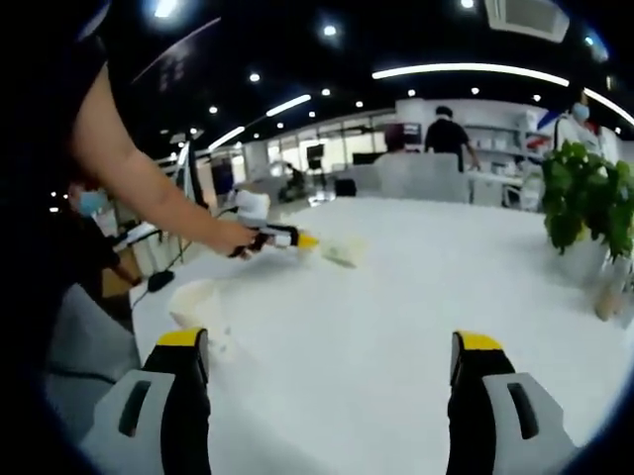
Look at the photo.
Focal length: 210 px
Q: So is the spot at pixel (452,190) further from the camera than 1.4 feet, would you say?
A: yes
Q: In this picture, how far from the camera is the spot at pixel (170,167)?
A: It's 15.7 feet away.
Q: I'm trying to figure out if the spot at pixel (356,275) or the spot at pixel (332,129) is closer to the camera. Which?
A: The spot at pixel (356,275) is the nearer one.
Q: I want to know how far the spot at pixel (207,190) is from the camera.
A: Looks like 17.3 feet.
Q: Distance to the spot at pixel (480,122) exceeds distance to the spot at pixel (408,363) by how much?
A: Around 9.7 feet, I think.
